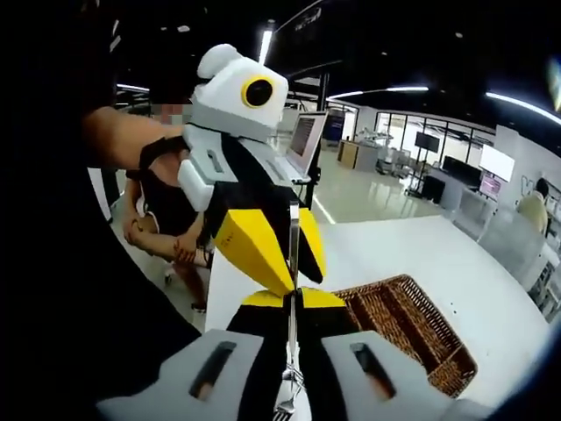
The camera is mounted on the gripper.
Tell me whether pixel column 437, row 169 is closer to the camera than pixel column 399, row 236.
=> No
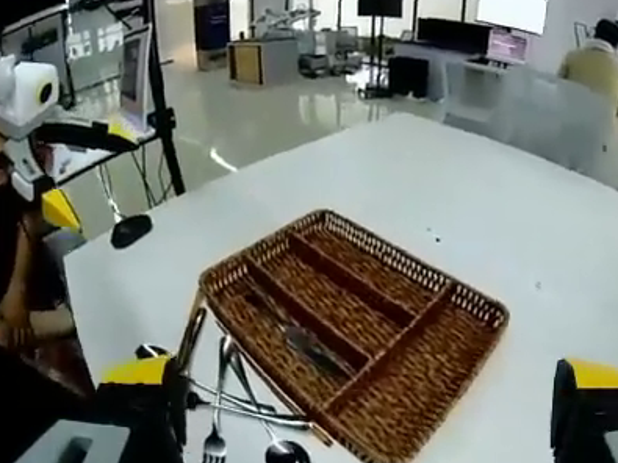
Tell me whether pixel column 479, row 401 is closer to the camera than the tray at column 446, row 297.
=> Yes
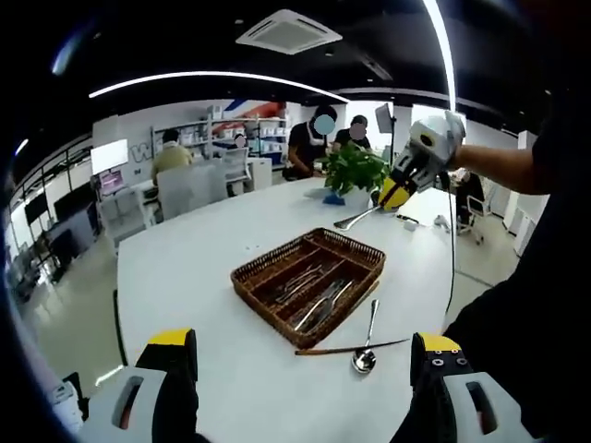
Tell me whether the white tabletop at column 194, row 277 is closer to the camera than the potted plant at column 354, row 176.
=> Yes
